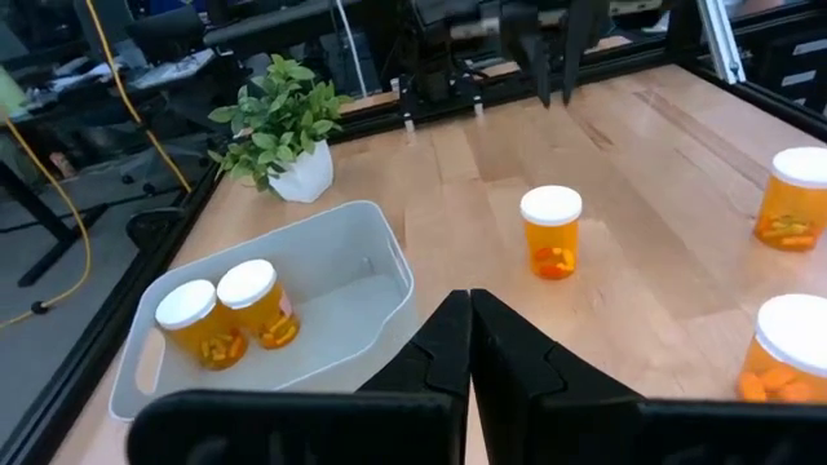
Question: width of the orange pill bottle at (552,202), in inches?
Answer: 1.5 inches.

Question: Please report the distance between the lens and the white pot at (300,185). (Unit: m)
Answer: 0.497 metres.

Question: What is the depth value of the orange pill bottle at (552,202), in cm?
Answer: 32.3 centimetres.

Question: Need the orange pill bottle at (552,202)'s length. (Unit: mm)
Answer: 74 millimetres.

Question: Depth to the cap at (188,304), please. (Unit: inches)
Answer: 12.6 inches.

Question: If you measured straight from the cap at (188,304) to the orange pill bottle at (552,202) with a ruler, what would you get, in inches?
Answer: 11.5 inches.

